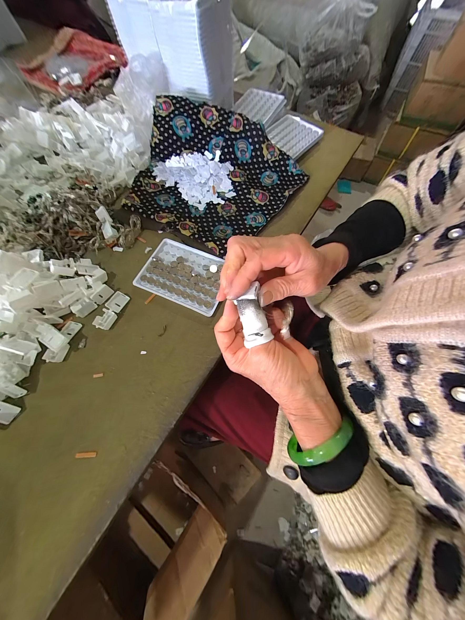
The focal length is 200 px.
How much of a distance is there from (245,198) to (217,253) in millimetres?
131

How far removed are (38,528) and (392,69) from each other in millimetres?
3117

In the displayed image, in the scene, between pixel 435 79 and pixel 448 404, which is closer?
pixel 448 404

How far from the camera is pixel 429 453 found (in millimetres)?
129

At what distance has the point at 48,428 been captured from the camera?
226 mm

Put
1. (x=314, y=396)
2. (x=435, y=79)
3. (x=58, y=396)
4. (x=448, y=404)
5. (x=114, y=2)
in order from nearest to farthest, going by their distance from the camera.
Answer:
(x=448, y=404)
(x=314, y=396)
(x=58, y=396)
(x=114, y=2)
(x=435, y=79)

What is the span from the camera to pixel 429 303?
0.138 m

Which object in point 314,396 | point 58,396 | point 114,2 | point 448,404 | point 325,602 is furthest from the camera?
point 325,602

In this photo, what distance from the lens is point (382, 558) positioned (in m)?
0.155

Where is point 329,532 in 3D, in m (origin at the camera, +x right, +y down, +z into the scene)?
(0.091, 0.209, 0.185)

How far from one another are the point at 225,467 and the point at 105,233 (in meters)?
0.703

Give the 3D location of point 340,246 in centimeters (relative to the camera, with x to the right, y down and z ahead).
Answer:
(12.7, -7.4, 23.3)

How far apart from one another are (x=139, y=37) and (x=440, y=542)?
742 millimetres

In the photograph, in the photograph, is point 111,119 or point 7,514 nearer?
point 7,514

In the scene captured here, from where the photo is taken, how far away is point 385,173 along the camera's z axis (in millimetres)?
1305

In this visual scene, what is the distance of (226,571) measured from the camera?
0.613 metres

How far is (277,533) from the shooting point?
0.734m

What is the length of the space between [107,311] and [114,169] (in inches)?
11.44

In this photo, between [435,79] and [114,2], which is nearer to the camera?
[114,2]

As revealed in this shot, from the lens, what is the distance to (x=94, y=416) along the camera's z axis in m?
0.232

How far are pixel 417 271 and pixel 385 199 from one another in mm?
177

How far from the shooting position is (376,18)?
3.632 feet

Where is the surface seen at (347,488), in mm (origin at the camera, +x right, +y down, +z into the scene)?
(101, 157, 174)
